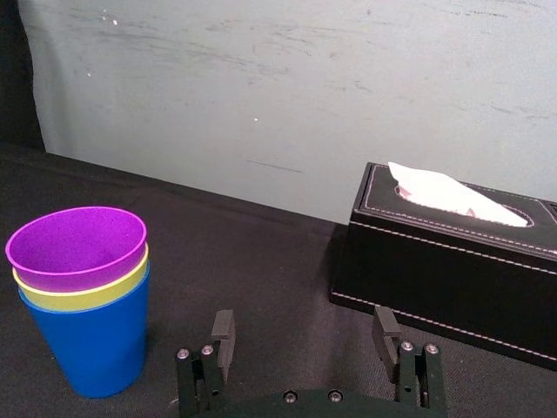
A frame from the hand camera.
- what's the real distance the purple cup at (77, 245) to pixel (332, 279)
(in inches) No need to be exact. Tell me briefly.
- The purple cup at (77, 245) and pixel (332, 279) are 9 inches apart.
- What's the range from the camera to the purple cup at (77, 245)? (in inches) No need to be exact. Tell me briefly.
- The purple cup at (77, 245) lies at roughly 8 inches from the camera.
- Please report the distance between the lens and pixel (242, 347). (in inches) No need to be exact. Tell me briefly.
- The z-distance from the camera to pixel (242, 347) is 10 inches.
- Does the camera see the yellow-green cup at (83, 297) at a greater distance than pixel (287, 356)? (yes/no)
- No
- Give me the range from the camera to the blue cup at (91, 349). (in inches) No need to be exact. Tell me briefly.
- The distance between the lens and the blue cup at (91, 349) is 7 inches.
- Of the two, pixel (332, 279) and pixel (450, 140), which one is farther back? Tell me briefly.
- Of pixel (332, 279) and pixel (450, 140), the more remote from the camera is pixel (450, 140).
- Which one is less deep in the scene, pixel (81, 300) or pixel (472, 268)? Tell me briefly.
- The nearer to the camera, of pixel (81, 300) and pixel (472, 268), is pixel (81, 300).
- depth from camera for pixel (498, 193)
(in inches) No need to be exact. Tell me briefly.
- From the viewpoint of this photo, pixel (498, 193) is 13 inches away.
